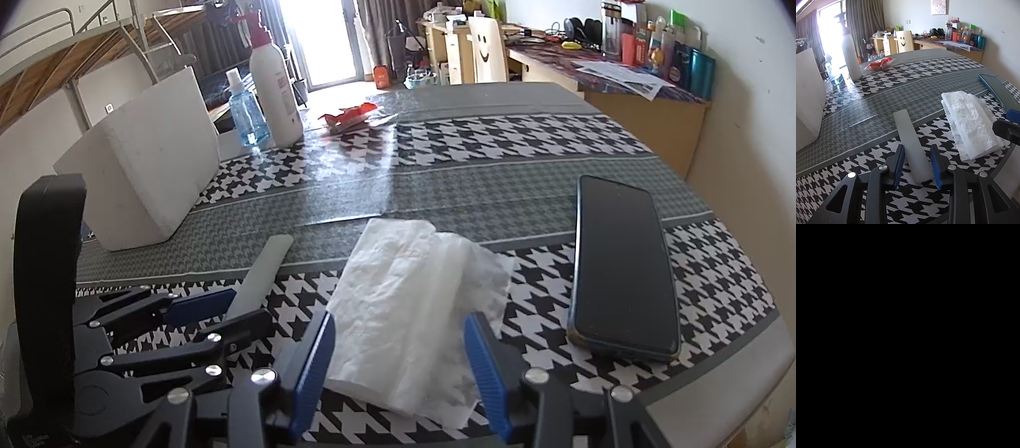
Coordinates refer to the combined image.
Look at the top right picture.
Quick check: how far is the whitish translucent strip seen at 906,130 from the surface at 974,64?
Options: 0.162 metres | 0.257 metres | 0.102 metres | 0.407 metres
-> 0.407 metres
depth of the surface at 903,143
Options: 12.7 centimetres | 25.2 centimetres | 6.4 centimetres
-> 12.7 centimetres
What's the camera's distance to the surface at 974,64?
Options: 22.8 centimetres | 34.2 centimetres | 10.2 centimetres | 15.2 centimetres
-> 34.2 centimetres
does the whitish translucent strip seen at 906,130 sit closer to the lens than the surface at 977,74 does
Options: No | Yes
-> Yes
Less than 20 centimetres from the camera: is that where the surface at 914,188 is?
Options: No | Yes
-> Yes
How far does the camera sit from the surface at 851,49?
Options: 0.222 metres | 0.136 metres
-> 0.222 metres
